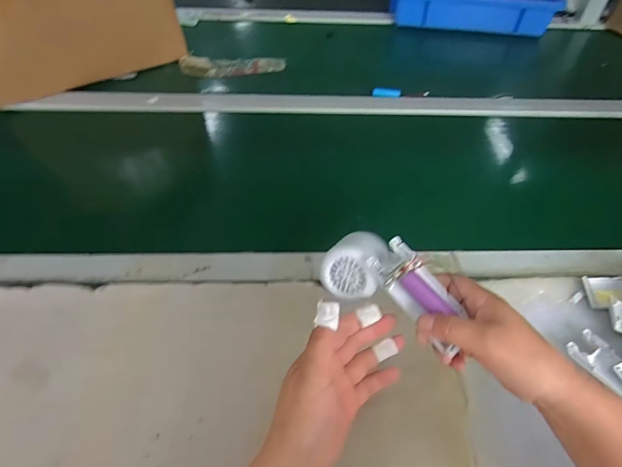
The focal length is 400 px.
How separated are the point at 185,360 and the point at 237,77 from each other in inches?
22.03

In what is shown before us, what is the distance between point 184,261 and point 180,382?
14.5 centimetres

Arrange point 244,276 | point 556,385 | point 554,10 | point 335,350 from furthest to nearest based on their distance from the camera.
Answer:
point 554,10, point 244,276, point 335,350, point 556,385

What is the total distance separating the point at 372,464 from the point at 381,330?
5.07 inches

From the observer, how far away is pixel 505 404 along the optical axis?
0.38 metres

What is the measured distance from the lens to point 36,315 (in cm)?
46.7

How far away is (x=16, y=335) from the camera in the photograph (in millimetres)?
453

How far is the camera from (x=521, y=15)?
2.647 ft

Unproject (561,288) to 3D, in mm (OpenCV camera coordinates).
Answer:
(303, 67, 452)

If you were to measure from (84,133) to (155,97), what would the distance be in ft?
0.73

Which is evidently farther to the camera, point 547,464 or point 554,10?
point 554,10

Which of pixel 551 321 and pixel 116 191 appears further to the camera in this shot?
pixel 116 191

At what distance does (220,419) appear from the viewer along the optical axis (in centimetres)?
40.1

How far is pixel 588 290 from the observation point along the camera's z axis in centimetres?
44.3

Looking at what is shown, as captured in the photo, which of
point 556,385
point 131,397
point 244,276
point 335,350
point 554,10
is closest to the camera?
point 556,385

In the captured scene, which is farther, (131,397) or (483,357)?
(131,397)

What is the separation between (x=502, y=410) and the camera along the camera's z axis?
0.38 meters

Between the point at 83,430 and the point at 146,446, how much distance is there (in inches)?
2.64

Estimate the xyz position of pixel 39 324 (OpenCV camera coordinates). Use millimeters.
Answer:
(-293, 99, 462)

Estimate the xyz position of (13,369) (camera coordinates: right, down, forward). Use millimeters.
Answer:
(-304, 140, 438)

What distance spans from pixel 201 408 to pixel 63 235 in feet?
2.18

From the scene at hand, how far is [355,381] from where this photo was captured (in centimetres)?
33.6

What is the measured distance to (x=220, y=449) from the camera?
0.39 m
